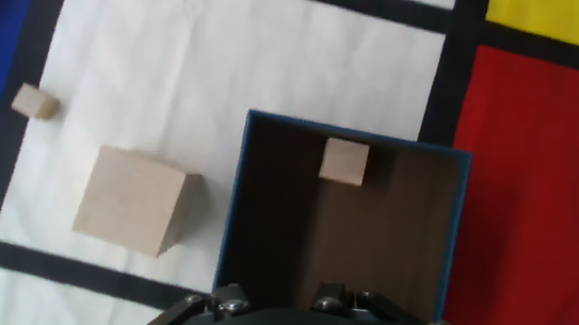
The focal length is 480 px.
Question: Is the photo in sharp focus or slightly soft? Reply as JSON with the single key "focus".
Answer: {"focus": "slightly soft"}

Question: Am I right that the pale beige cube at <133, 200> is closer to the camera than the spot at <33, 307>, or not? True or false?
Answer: True

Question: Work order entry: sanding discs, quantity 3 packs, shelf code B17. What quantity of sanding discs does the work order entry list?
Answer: 3 packs

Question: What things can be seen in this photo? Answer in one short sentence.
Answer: There are pale wooden blocks, an open box with a blue rim, a colour-blocked cloth and part of a dark gripper.

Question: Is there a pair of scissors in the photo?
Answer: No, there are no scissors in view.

